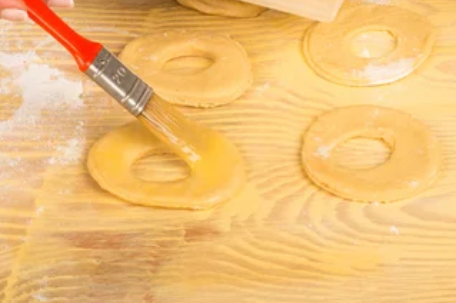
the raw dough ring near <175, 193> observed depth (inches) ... 29.4
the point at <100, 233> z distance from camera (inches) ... 29.1
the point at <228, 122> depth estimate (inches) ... 31.4
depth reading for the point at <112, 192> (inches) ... 29.6
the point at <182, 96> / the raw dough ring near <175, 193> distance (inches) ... 2.9
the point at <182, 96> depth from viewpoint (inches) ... 31.6
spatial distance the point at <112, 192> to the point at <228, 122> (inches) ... 3.2
